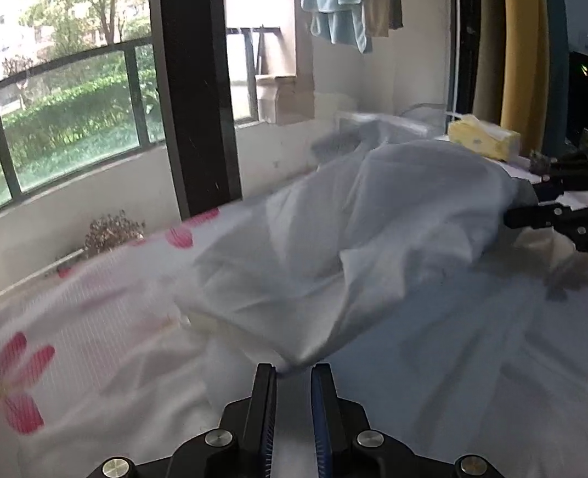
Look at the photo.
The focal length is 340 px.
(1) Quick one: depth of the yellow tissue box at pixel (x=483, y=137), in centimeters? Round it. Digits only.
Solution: 50
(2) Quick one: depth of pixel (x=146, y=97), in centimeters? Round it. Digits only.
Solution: 156
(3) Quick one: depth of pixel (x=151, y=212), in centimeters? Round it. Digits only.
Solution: 172
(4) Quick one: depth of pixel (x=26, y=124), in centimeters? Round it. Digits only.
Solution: 118
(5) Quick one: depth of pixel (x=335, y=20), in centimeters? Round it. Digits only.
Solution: 127
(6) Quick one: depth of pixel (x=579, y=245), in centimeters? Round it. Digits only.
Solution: 18
